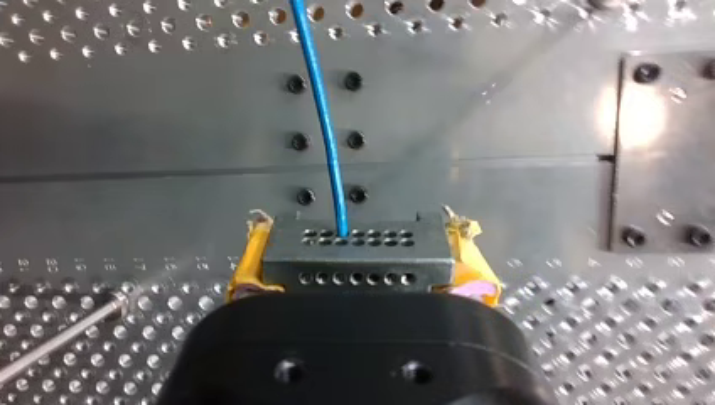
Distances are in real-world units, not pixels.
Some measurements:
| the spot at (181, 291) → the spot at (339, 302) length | 0.252 m |
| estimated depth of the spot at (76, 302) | 0.327 m |
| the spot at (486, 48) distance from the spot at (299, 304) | 0.209 m |
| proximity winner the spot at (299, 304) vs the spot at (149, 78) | the spot at (299, 304) |
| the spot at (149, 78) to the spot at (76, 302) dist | 0.153 m |
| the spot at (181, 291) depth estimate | 0.312 m |
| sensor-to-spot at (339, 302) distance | 0.086 m |
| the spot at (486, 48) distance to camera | 0.254 m |
